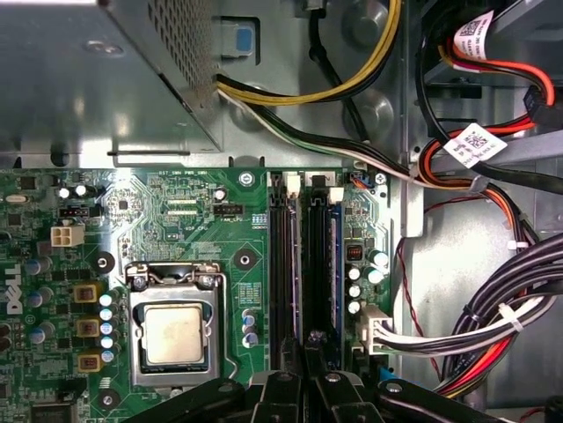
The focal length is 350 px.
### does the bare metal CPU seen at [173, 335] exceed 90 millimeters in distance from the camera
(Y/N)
Y

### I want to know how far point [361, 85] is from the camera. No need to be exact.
146 millimeters

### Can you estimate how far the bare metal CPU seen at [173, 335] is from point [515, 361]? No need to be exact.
214 millimeters

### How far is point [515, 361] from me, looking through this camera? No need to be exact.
223 millimeters

